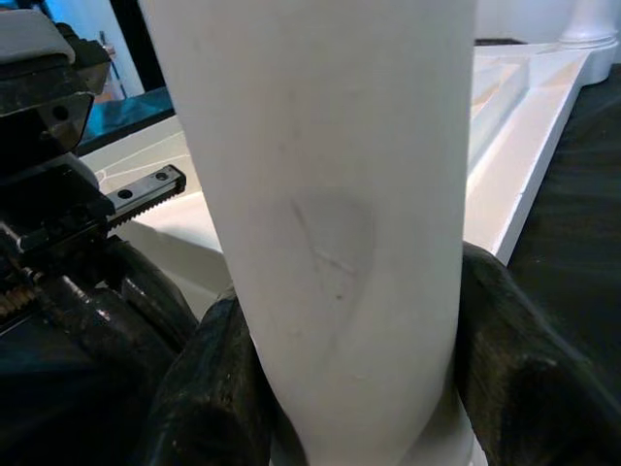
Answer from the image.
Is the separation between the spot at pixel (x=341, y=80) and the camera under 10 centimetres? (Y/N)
Y
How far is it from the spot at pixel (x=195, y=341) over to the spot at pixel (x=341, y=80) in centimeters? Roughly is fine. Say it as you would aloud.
Five centimetres
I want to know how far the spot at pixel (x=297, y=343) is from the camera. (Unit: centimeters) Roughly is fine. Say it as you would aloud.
Six centimetres
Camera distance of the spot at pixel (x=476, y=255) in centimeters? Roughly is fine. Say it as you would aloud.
Seven centimetres
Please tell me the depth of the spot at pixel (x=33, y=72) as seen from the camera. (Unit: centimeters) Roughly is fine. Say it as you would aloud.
Ten centimetres
